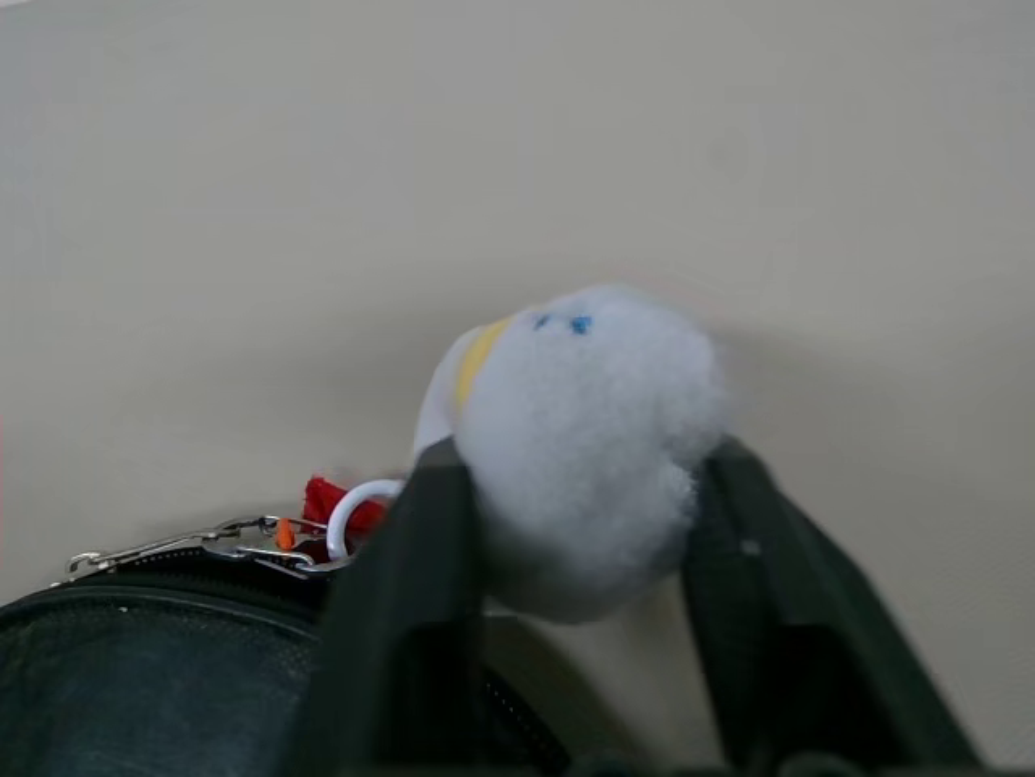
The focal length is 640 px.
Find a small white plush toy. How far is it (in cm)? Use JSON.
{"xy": [579, 403], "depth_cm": 7.4}
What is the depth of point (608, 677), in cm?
11.1
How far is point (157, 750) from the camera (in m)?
0.111
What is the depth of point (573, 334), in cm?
7.9
